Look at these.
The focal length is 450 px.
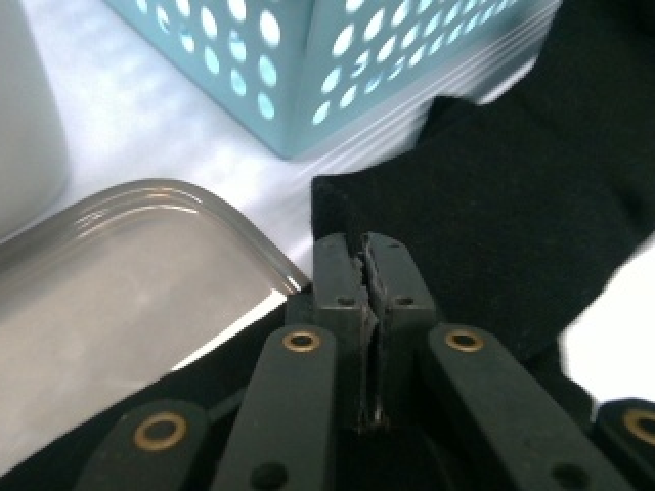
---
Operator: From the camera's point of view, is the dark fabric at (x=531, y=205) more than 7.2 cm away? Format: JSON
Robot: {"result": true}
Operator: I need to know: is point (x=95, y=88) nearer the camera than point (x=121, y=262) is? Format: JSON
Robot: {"result": false}
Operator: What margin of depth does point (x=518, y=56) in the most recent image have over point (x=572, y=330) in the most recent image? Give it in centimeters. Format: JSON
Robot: {"result_cm": 8.2}
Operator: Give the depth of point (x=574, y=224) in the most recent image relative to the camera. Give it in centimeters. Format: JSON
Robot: {"result_cm": 17.7}
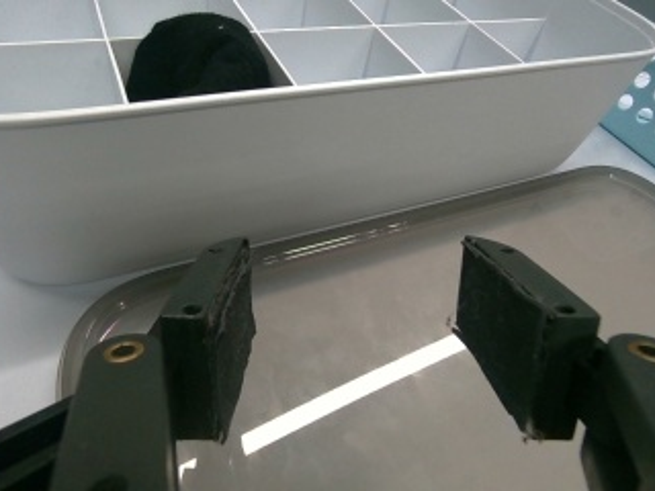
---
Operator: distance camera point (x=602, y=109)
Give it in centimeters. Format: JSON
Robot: {"result_cm": 22.1}
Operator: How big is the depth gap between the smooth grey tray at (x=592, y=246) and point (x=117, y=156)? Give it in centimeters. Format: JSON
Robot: {"result_cm": 10.7}
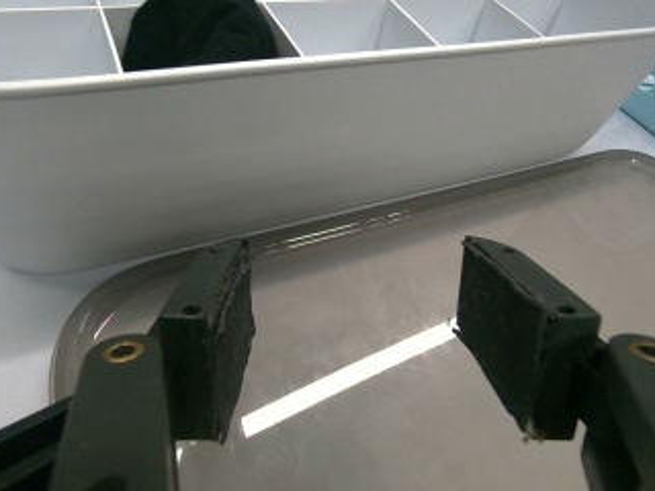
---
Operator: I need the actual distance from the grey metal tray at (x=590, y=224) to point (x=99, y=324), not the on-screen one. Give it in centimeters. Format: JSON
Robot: {"result_cm": 21.7}
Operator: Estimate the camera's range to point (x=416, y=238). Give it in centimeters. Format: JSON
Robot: {"result_cm": 19.0}
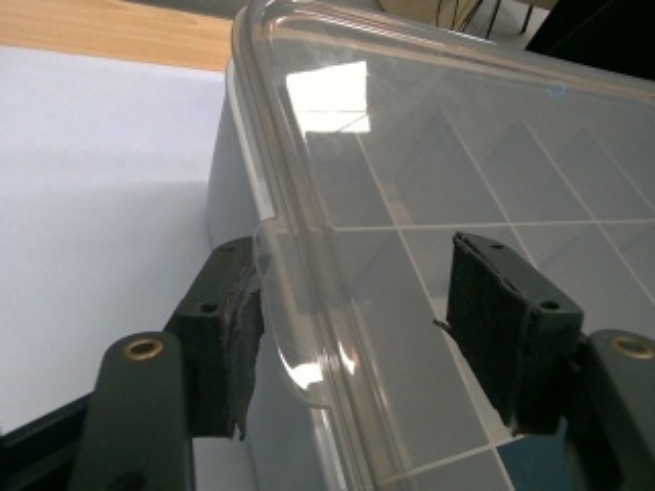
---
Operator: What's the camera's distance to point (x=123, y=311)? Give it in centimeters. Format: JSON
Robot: {"result_cm": 17.1}
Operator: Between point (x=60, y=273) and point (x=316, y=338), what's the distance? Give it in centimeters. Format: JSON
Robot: {"result_cm": 13.6}
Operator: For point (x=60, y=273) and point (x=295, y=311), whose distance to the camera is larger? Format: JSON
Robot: {"result": "point (x=60, y=273)"}
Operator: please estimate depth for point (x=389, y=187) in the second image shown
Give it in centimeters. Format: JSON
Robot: {"result_cm": 19.1}
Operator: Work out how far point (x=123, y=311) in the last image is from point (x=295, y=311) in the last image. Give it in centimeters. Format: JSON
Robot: {"result_cm": 11.5}
